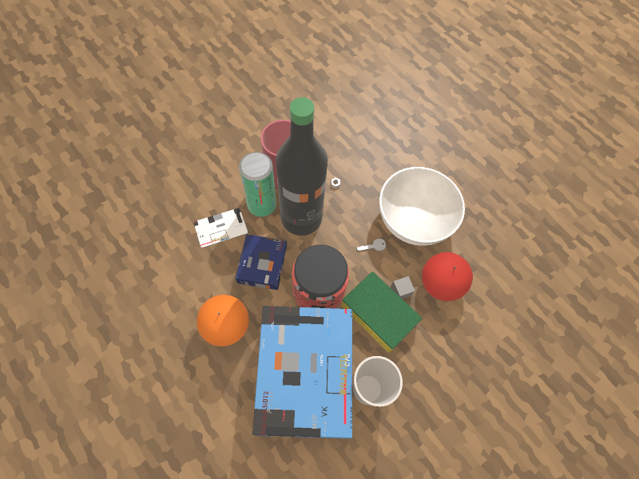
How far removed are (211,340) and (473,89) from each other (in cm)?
73.9

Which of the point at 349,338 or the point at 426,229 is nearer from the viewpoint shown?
the point at 349,338

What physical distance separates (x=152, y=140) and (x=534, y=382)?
80.8 centimetres

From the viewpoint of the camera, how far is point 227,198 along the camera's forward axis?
850 mm

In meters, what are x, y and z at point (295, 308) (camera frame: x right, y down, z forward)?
(-0.035, 0.101, 0.674)

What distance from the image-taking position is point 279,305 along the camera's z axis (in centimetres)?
77.2

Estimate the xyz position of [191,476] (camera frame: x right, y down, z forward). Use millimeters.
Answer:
(-185, 342, 665)

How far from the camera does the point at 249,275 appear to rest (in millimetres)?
762

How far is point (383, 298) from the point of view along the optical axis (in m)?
0.746

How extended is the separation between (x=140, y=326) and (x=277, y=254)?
25.1cm

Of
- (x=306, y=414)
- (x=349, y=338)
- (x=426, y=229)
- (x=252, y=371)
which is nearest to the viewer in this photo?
(x=306, y=414)

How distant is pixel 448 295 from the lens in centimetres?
73.5

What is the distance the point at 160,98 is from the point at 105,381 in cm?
55.4

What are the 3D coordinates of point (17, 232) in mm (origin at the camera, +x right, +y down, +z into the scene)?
(-529, -12, 807)

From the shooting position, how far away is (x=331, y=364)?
0.644m

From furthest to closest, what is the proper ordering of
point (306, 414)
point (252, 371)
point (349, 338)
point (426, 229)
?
point (426, 229)
point (252, 371)
point (349, 338)
point (306, 414)

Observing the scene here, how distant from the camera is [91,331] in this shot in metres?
0.742

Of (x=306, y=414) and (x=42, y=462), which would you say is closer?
(x=306, y=414)

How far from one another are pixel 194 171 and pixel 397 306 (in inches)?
17.79

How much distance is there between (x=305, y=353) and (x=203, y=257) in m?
0.271

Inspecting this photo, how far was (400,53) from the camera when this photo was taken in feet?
3.320

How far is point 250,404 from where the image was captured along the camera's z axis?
27.84 inches
